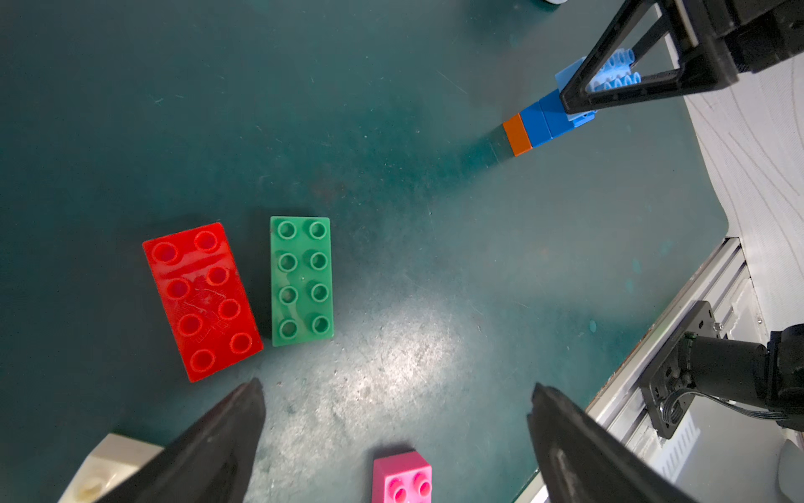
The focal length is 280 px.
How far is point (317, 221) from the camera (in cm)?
15.5
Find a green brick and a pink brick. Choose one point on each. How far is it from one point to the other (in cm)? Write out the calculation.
Green brick: pixel (302, 281), depth ≈ 15.1 cm
Pink brick: pixel (402, 476), depth ≈ 16.1 cm
Offset across the image ≈ 11.9 cm
Depth offset = 16.1 - 15.1 = 1.0 cm
Total distance = sqrt(offset across the image^2 + depth offset^2) = sqrt(11.9^2 + 1.0^2) = 11.9 cm
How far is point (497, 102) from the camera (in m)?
0.257
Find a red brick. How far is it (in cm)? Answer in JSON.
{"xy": [202, 300], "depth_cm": 13.2}
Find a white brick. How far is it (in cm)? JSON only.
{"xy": [111, 468], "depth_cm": 11.2}
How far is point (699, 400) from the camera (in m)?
0.352
